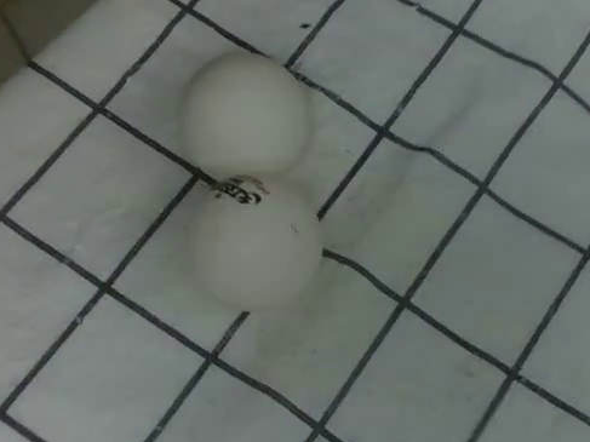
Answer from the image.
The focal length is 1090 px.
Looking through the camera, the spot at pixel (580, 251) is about 0.368 m away.
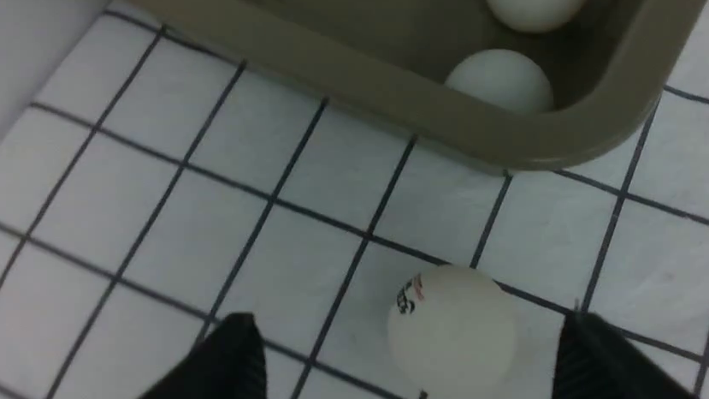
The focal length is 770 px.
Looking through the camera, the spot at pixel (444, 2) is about 0.330 m away.
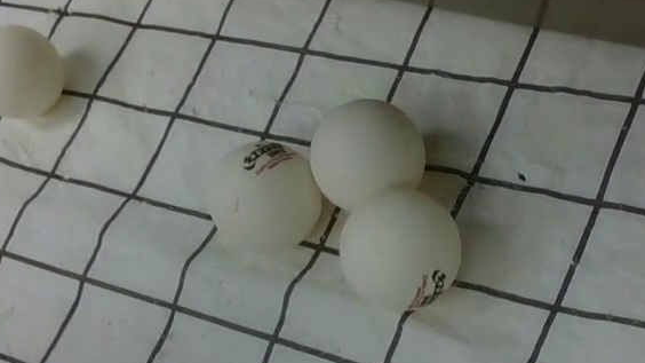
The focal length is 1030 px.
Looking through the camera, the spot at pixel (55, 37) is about 0.509 m away.
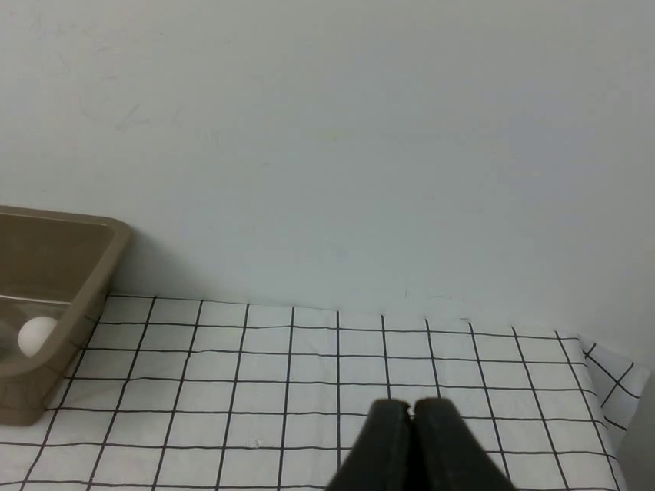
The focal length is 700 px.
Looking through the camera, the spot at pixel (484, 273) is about 0.719 m away.
